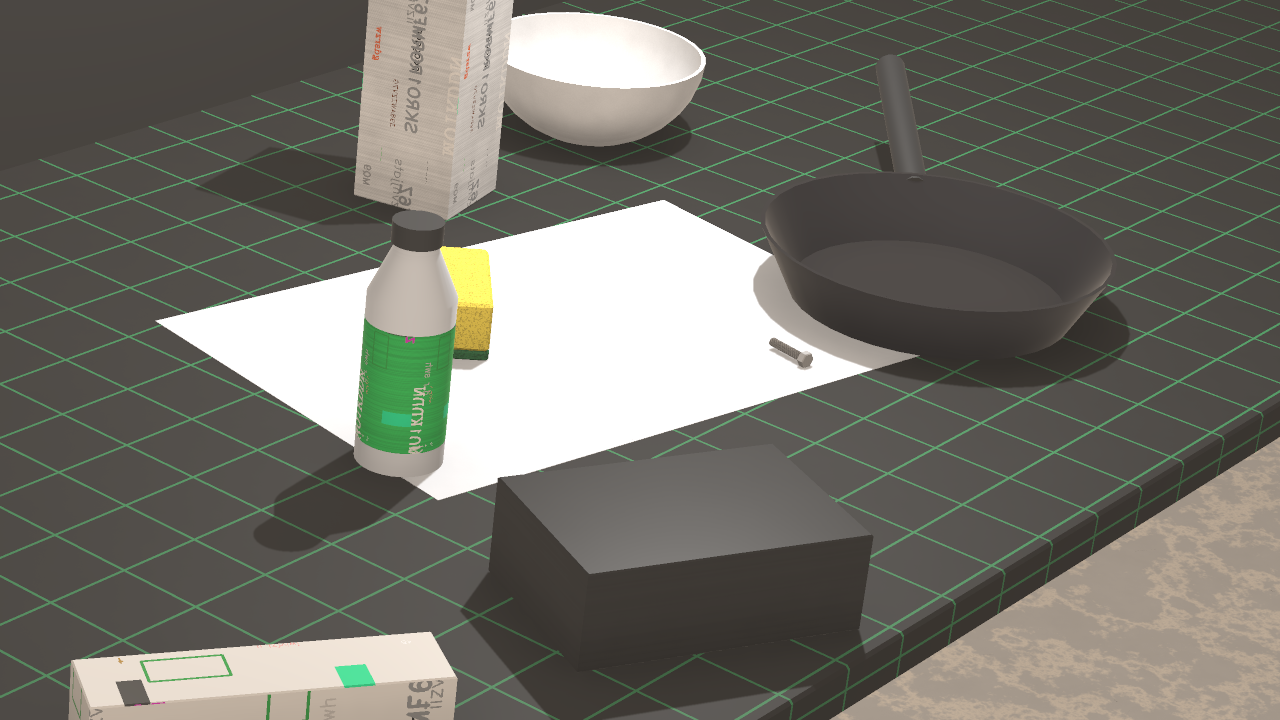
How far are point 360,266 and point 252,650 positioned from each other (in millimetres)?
579

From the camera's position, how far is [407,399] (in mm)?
1860

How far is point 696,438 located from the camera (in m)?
1.97

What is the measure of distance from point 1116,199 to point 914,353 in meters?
0.37

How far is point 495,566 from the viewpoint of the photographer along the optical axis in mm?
1780

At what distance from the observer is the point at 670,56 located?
246.4 centimetres

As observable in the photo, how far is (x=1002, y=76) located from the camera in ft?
8.70

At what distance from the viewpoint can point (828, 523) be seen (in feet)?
5.76

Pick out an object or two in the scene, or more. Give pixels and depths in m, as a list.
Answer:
- bolt (799, 356): 2.080 m
- bowl (598, 63): 2.486 m

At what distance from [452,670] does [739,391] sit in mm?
468

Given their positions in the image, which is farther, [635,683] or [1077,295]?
[1077,295]

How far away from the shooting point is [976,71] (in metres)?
2.65

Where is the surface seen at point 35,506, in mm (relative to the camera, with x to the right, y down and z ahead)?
(-333, 81, 1801)

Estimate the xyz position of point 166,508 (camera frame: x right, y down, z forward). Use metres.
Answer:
(-0.263, 0.083, 1.816)

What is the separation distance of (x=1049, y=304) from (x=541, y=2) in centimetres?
78.7

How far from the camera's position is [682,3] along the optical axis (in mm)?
2734

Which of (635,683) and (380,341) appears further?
(380,341)

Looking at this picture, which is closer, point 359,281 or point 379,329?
point 379,329
